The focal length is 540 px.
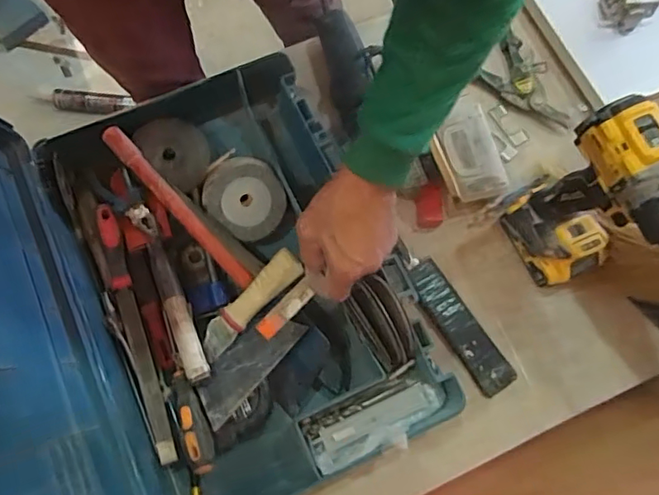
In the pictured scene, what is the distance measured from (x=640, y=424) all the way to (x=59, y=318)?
0.651 metres

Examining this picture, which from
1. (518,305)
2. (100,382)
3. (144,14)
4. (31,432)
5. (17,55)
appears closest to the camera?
(31,432)

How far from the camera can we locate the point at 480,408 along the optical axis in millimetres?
656

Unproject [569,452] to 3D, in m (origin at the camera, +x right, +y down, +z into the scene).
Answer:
(0.269, 0.230, 0.621)

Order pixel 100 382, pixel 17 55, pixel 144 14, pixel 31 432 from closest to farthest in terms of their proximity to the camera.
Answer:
pixel 31 432 < pixel 100 382 < pixel 144 14 < pixel 17 55

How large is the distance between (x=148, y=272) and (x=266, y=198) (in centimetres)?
17.3

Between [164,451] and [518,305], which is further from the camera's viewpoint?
[518,305]

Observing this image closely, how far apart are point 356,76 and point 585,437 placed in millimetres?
521

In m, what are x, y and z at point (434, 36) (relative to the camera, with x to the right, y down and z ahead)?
(0.075, -0.151, 0.391)

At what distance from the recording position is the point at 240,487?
60.9cm

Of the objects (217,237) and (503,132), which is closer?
(217,237)

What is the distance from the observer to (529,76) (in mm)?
754

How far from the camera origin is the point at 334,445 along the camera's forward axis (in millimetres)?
565

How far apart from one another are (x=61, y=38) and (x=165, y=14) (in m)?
0.929

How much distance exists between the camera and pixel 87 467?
0.479 m

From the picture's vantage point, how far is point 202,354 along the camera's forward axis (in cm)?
58.9

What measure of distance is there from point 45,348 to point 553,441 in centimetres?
57.4

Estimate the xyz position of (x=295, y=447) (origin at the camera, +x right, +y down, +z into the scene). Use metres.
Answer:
(-0.040, 0.230, 0.618)

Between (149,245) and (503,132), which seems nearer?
(149,245)

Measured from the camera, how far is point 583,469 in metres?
0.576

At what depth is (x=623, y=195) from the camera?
1.660ft

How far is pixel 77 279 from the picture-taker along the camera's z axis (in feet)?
1.900

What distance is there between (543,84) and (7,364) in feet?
2.451
